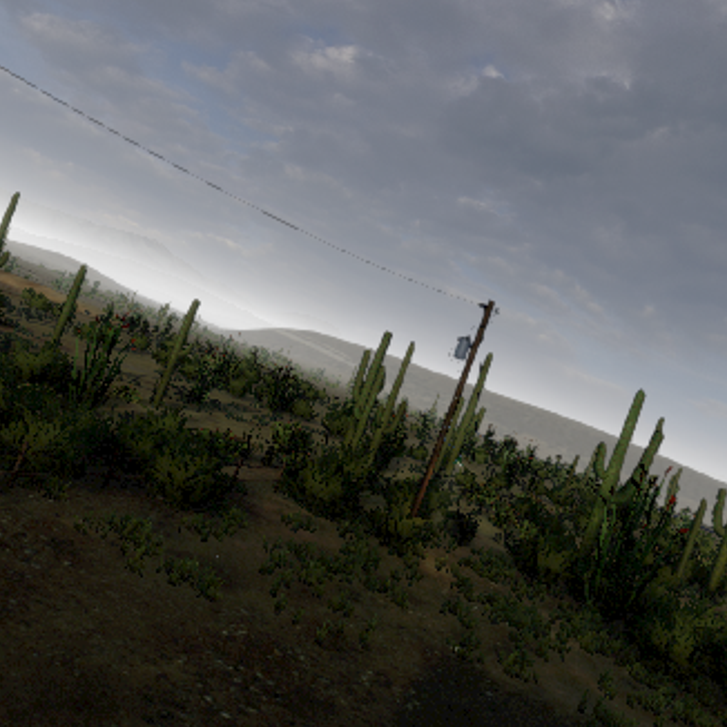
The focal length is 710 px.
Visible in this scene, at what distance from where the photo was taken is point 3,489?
44.4 feet

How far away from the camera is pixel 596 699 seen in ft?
50.2

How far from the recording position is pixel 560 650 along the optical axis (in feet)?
57.9

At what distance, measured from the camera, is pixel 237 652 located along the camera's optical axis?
10937mm

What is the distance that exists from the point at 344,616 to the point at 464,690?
2.71 meters

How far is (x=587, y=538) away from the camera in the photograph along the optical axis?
84.5 ft

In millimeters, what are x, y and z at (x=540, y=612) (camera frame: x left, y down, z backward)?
(-5253, 7315, -21186)

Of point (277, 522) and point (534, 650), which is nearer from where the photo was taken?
point (534, 650)

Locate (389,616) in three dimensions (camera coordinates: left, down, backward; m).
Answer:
(-0.58, 5.42, -15.49)

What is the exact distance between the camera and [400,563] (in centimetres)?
2032

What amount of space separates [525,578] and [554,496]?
135ft

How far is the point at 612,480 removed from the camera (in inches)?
1012

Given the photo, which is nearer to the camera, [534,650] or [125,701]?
[125,701]

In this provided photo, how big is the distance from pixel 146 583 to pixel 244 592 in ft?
6.93

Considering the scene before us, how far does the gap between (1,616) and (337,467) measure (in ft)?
44.8

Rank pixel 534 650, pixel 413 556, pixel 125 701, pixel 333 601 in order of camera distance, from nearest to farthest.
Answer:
1. pixel 125 701
2. pixel 333 601
3. pixel 534 650
4. pixel 413 556

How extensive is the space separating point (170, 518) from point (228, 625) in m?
4.86

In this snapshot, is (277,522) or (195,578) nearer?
(195,578)

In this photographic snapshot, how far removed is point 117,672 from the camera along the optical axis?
8969mm

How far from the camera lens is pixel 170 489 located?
16.1 m

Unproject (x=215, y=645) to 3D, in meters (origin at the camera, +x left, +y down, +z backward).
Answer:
(2.19, 4.19, -10.83)

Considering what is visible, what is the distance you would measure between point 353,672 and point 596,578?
14203 millimetres

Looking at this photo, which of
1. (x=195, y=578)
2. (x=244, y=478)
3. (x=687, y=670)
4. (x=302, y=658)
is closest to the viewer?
(x=302, y=658)
